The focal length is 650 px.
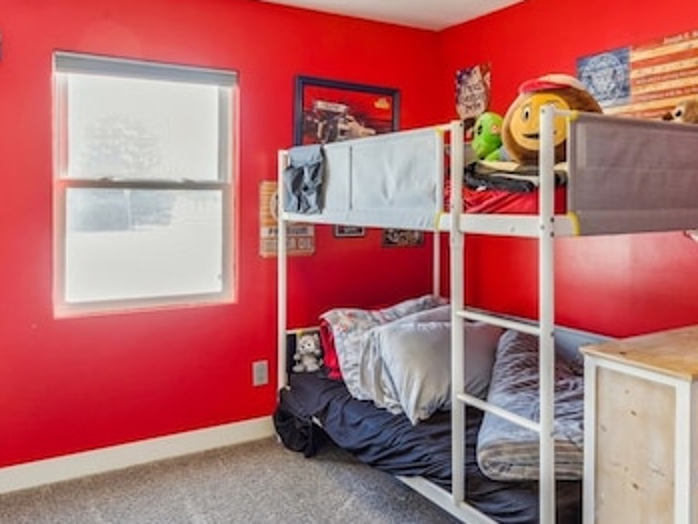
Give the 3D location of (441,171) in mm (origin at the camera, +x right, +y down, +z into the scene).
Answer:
(317, -310, 2181)

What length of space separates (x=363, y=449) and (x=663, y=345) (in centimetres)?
137

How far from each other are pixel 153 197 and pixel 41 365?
934mm

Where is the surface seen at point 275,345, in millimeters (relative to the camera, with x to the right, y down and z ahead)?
(-397, 463, 3738)

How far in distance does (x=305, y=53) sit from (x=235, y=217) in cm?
101

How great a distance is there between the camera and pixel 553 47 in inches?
126

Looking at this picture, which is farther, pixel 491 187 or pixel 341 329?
pixel 341 329

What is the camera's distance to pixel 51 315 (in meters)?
3.23

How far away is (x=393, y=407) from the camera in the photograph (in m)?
2.78

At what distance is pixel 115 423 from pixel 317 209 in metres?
1.45

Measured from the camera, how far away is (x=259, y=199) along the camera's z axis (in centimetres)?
363

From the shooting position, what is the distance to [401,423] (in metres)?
2.65

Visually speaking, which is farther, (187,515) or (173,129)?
(173,129)

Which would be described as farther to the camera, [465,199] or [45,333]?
[45,333]

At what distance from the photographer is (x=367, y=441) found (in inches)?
108

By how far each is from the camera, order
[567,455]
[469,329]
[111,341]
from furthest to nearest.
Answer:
[111,341], [469,329], [567,455]

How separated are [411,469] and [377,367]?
551 millimetres

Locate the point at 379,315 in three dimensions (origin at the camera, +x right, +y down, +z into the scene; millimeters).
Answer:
(171, 284, 3505)

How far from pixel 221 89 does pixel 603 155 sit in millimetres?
2343

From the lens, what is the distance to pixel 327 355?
3.54 metres

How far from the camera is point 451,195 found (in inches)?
85.0

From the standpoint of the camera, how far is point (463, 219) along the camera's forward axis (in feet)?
6.84

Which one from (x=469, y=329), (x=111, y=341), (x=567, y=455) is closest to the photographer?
(x=567, y=455)
